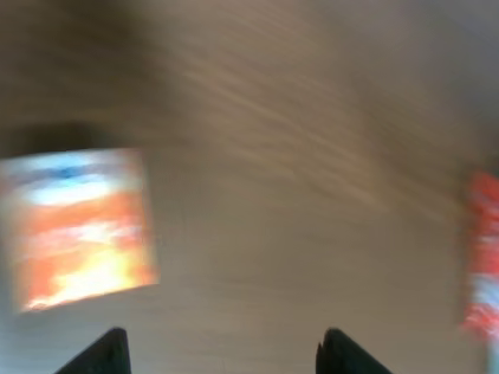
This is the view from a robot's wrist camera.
In the pointing direction, the distance still to close between the jaws and the red packet at (66,194) is 4 inches.
To line up with the red packet at (66,194), the gripper must shift left.
